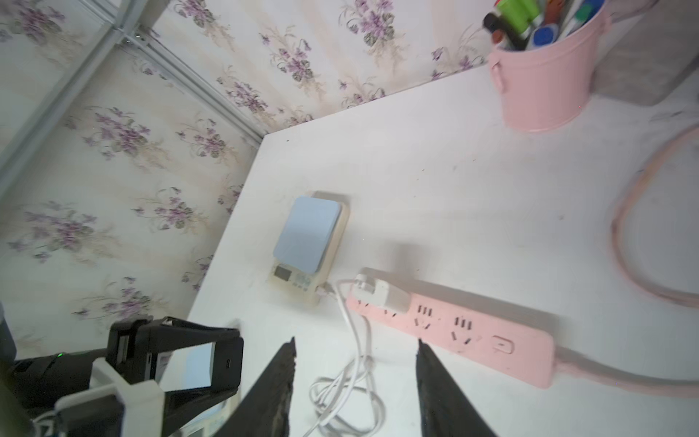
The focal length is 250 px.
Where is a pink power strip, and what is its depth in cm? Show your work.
Pixel: (508, 346)
Endpoints: (446, 348), (463, 307)
Apparent span = √((463 − 446)² + (348 − 307)²) = 44 px
Real span ≈ 4.4 cm
Depth = focal length × real span / apparent span = 250 × 4.4 / 44 = 25.0 cm
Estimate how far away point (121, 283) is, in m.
0.585
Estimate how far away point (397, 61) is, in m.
0.485
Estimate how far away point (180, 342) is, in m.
0.226
